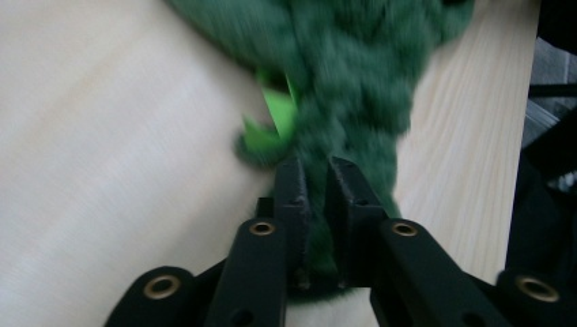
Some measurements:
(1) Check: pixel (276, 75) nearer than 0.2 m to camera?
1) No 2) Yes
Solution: 2
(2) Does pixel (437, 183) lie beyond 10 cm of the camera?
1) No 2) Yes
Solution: 2
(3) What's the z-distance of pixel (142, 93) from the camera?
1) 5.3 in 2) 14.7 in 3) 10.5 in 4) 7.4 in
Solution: 1
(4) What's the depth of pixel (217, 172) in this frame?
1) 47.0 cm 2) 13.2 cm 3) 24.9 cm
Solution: 2
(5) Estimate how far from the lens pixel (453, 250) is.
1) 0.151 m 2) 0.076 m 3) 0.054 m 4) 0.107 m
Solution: 1
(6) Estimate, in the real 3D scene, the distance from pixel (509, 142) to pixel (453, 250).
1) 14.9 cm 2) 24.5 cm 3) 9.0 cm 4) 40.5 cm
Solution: 3
